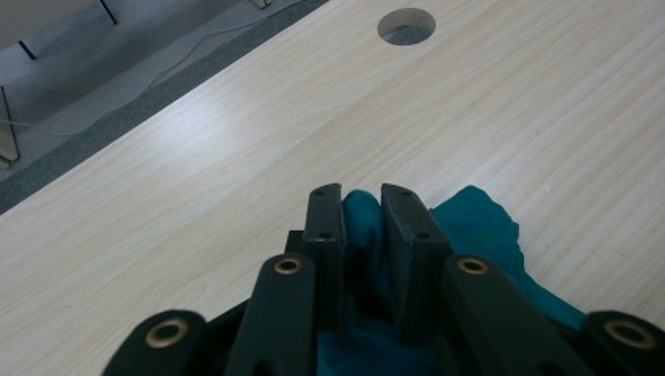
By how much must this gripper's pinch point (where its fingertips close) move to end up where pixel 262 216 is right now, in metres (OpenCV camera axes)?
(-0.057, 0.012, 0.118)

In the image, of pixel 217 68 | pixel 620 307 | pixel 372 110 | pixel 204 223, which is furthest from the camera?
pixel 217 68

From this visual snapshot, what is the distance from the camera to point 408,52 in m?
0.281

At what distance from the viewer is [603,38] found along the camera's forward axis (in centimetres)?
25.4

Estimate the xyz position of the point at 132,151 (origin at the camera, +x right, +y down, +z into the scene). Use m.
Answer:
(-0.167, -0.031, 0.283)

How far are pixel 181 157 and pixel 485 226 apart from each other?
22.5 cm

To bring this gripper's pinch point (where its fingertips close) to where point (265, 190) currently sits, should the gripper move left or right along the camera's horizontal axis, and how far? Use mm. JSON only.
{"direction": "left", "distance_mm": 56}

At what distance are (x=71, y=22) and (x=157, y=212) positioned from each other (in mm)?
2140

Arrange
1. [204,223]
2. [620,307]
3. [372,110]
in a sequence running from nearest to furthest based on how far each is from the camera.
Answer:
[620,307] → [204,223] → [372,110]

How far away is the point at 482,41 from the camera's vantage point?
0.274 metres

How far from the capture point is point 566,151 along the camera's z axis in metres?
0.215

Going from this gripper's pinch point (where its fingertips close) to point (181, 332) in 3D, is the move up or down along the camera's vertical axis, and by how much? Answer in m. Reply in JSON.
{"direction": "down", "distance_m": 0.017}

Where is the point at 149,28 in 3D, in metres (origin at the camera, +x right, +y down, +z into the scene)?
(-0.865, -0.759, 1.604)

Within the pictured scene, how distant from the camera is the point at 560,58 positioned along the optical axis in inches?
9.89

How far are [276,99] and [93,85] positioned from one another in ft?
5.228

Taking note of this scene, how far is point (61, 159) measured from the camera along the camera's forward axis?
1284 mm

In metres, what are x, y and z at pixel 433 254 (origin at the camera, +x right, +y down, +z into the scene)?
(0.023, 0.015, 0.077)

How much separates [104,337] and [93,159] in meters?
0.153

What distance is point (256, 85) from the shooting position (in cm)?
29.4

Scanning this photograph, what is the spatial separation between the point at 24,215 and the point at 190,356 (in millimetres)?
313

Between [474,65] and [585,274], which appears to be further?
[474,65]

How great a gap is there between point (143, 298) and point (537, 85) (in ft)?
1.008

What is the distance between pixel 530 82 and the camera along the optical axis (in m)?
0.246

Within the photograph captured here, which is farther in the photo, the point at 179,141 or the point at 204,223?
the point at 179,141

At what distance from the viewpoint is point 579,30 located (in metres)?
0.261

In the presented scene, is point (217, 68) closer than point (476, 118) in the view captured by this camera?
No

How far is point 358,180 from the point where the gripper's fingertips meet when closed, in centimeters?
11.9
